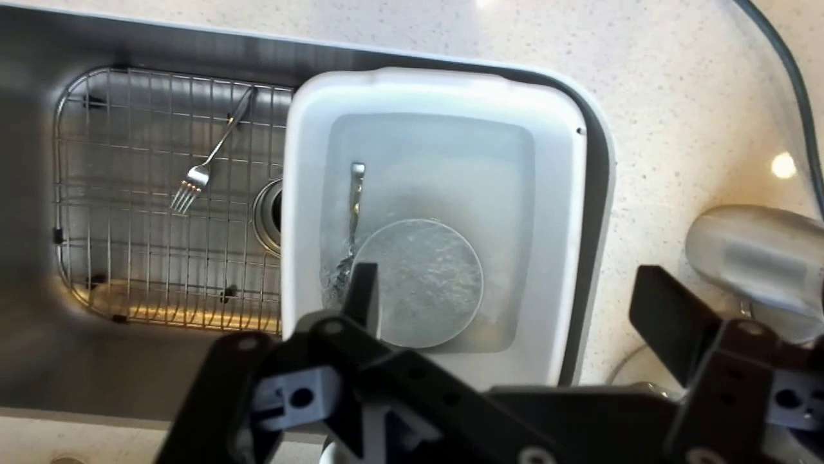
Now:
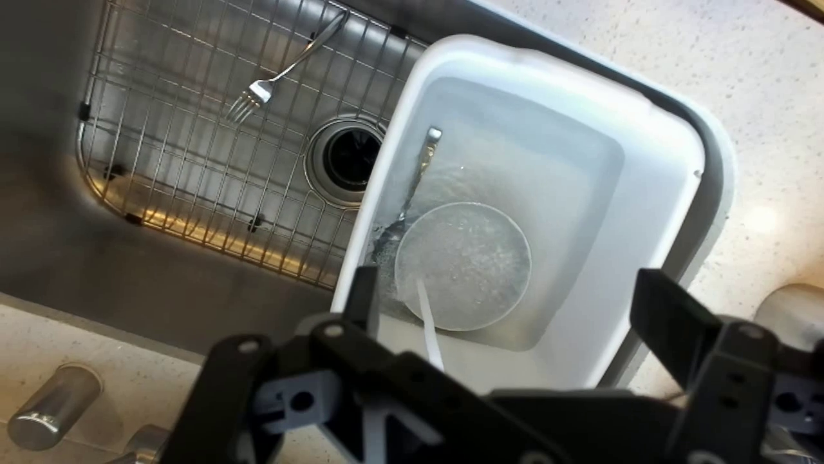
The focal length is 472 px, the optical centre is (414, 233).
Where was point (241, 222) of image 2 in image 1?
[213, 296]
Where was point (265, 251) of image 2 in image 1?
[242, 318]
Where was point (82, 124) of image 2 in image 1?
[58, 246]
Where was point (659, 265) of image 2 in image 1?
[579, 227]
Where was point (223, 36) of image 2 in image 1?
[156, 139]
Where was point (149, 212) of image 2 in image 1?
[133, 309]
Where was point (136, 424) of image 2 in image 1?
out of view
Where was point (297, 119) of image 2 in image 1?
[236, 191]
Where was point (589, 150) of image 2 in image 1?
[503, 141]
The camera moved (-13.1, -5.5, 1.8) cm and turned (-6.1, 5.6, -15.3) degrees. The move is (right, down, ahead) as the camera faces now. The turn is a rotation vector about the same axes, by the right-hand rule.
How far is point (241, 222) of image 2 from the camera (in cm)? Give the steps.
In image 1: (213, 296)
Lens distortion: small
Corrected for the turn = (213, 296) rotated by (6.1, -5.6, 15.3) degrees = (154, 184)
Parallax in x = 154 - 241 = -87 px
Pixels from centre = 154 - 414 = -260 px
Depth = (focal length * move right - pixels from centre * move ahead) / parallax = (472 * (-13.1) - (-260) * 1.8) / (-87) = (-6183.2 - (-468)) / (-87) = -5715.2 / (-87) = 65.7 cm
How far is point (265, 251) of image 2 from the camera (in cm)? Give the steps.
In image 1: (242, 318)
Lens distortion: small
Corrected for the turn = (242, 318) rotated by (6.1, -5.6, 15.3) degrees = (179, 214)
Parallax in x = 179 - 265 = -86 px
Pixels from centre = 179 - 414 = -235 px
Depth = (focal length * move right - pixels from centre * move ahead) / parallax = (472 * (-13.1) - (-235) * 1.8) / (-86) = (-6183.2 - (-423)) / (-86) = -5760.2 / (-86) = 67.0 cm
